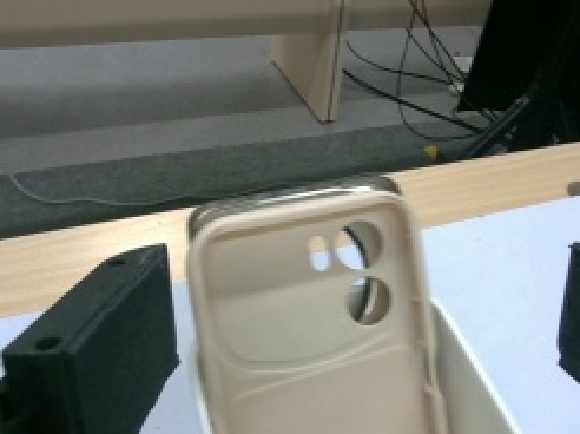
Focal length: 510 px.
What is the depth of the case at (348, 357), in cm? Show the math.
Physical size ≈ 8.4 cm
Edges: (199, 379), (432, 345)
Apparent size = sqrt((432 - 199)^2 + (379 - 345)^2) = 235 px
Depth = focal length * physical size / apparent size = 510 * 8.4 / 235 = 18.2 cm
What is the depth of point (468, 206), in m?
0.45
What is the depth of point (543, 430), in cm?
27.3
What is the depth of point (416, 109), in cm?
191.1
